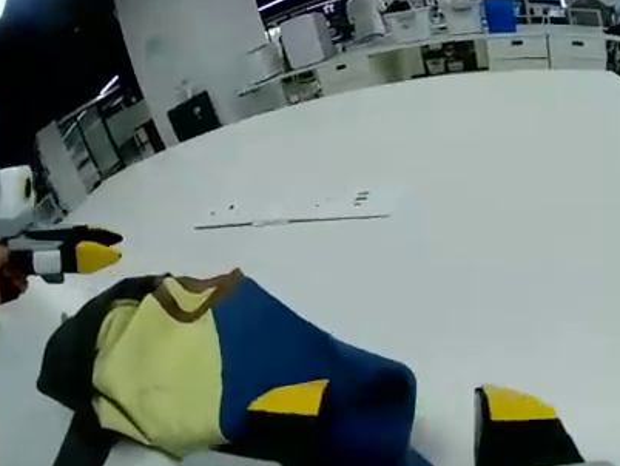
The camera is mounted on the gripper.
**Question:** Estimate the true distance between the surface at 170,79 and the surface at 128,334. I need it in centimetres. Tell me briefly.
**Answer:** It comes to 301.7 cm.

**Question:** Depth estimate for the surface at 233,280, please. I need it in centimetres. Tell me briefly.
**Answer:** Depth: 29.7 cm.

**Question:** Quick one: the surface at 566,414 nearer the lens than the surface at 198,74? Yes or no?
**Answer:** yes

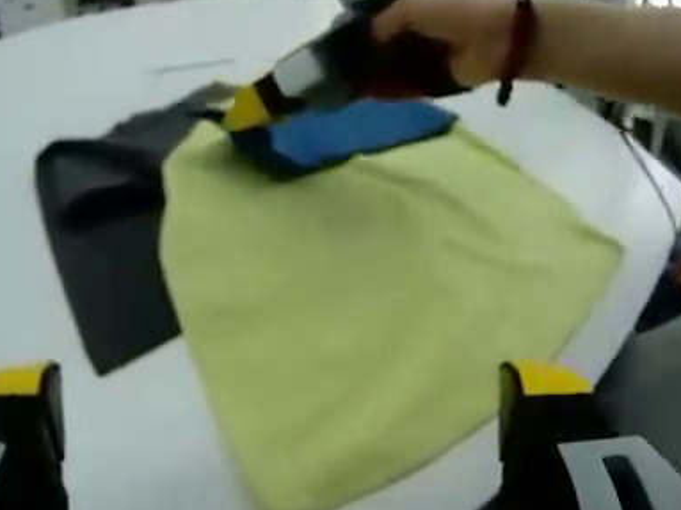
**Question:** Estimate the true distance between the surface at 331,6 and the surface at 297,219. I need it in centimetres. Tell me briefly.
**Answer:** It comes to 85.0 cm.

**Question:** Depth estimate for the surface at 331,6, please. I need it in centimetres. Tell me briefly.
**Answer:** Depth: 84.7 cm.

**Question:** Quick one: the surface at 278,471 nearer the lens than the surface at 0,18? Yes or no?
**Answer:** yes

